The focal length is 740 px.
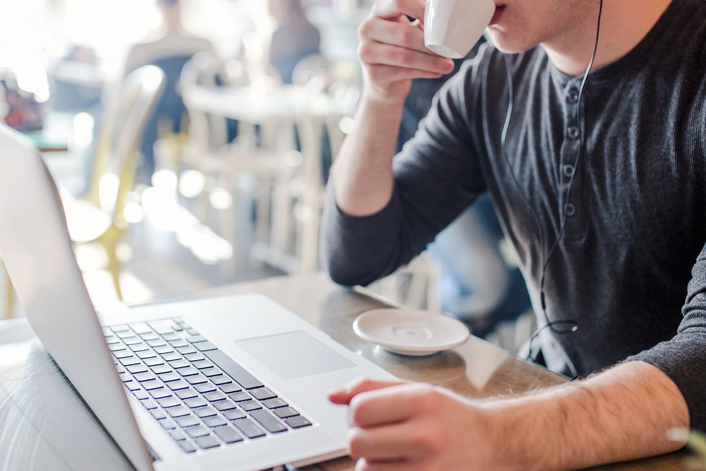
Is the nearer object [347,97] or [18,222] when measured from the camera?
[18,222]

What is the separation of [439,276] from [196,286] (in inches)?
54.8

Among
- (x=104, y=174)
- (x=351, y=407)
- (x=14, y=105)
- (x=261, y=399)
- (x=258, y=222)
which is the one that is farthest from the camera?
(x=258, y=222)

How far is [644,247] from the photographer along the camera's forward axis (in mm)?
983

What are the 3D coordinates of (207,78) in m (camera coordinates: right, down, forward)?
(-0.81, -0.88, 4.14)

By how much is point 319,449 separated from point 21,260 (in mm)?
332

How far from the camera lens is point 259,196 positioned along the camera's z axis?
4.02 m

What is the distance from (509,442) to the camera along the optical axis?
0.56 m

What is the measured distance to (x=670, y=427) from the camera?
2.05ft

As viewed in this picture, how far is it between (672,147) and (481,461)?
57 centimetres

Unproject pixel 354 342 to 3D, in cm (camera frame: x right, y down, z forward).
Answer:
(0, 12, 86)

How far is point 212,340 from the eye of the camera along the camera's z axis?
82cm

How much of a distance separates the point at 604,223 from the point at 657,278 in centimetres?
10

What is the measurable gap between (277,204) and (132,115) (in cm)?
128

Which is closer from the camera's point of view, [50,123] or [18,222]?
[18,222]

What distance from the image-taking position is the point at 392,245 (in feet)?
3.79

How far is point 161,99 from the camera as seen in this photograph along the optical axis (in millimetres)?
4512

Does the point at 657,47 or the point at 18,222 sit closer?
the point at 18,222

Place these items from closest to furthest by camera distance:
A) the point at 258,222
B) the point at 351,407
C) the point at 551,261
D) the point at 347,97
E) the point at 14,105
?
the point at 351,407 < the point at 551,261 < the point at 14,105 < the point at 347,97 < the point at 258,222

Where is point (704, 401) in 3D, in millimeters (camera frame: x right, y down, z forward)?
(310, 147, 652)

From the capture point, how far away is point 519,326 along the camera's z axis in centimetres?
202

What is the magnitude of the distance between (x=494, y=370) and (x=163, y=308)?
40cm

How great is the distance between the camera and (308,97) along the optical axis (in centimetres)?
366
